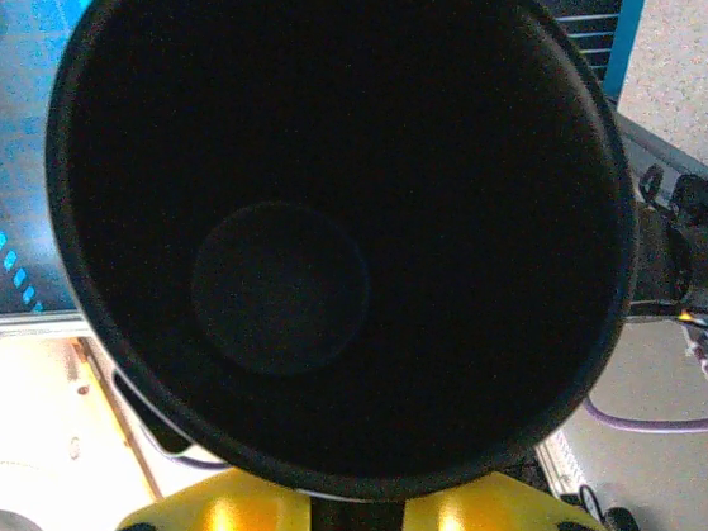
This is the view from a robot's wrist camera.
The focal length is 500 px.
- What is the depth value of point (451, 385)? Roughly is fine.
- 100 millimeters
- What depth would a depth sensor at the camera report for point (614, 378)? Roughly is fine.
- 605 millimeters
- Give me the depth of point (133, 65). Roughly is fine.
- 80 millimeters
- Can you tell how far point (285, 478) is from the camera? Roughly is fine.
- 60 millimeters
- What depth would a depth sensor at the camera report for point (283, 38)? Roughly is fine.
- 100 millimeters
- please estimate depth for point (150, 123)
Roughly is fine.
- 94 millimeters
